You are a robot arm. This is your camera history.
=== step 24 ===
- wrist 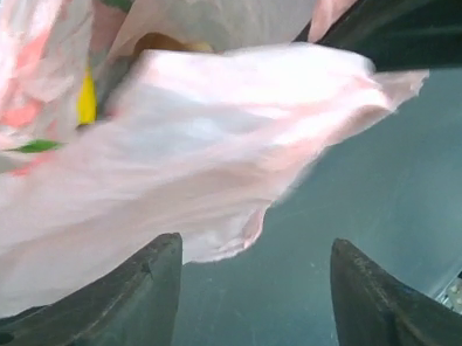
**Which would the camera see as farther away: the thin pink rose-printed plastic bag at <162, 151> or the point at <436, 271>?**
point at <436, 271>

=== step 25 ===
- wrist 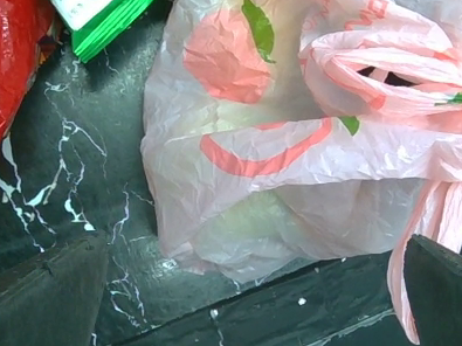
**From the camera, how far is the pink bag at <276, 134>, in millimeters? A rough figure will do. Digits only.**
266

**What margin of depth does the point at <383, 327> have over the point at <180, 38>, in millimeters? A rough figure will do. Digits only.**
100

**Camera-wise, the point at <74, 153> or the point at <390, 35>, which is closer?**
point at <390, 35>

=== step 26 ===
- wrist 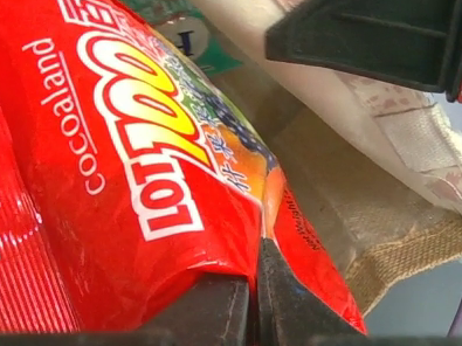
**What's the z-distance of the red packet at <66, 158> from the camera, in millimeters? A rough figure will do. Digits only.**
113

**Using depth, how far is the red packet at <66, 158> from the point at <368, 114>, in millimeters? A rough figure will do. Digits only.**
176

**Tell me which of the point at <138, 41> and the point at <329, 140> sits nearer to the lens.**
point at <138, 41>

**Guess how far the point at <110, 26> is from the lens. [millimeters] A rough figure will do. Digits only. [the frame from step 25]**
319

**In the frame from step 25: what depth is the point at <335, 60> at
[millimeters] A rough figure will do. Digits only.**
251

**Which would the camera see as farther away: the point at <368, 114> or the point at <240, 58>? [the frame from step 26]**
point at <240, 58>

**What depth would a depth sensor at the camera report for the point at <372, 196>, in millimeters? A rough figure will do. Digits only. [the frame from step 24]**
650

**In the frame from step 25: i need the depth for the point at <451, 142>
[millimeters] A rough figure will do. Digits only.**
232

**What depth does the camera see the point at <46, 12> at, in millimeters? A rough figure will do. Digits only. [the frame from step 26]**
127

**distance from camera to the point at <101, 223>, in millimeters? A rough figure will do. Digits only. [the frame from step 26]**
106

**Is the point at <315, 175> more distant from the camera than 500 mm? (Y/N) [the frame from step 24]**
Y

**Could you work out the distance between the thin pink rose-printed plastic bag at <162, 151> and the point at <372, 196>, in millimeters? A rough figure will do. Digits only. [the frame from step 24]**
561

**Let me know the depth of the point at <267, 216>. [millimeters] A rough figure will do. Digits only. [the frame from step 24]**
576

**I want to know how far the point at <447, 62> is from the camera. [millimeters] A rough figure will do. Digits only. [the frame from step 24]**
171

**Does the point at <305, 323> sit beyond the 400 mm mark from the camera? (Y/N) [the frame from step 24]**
Y

